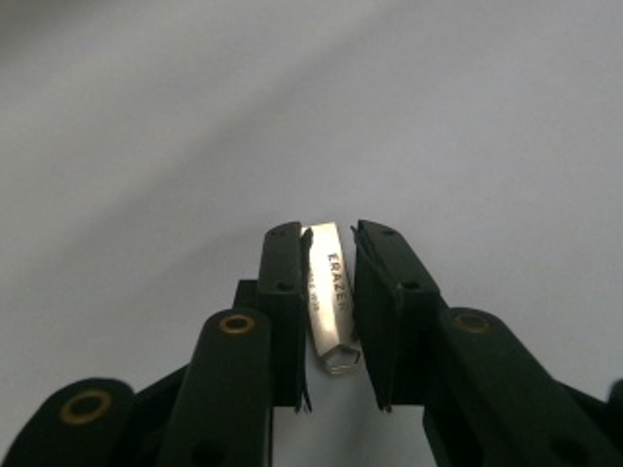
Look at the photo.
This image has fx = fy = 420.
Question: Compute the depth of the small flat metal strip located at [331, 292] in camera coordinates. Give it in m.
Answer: That's 0.095 metres.

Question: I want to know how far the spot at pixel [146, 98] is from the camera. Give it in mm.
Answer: Depth: 128 millimetres.

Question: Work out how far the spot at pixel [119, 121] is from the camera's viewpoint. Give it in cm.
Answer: That's 12.6 centimetres.

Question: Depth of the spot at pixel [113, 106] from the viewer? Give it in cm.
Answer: Somewhere near 12.7 centimetres.

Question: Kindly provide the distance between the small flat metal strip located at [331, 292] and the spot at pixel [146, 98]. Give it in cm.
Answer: Looks like 8.6 centimetres.

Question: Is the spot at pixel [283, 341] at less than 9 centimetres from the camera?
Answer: yes

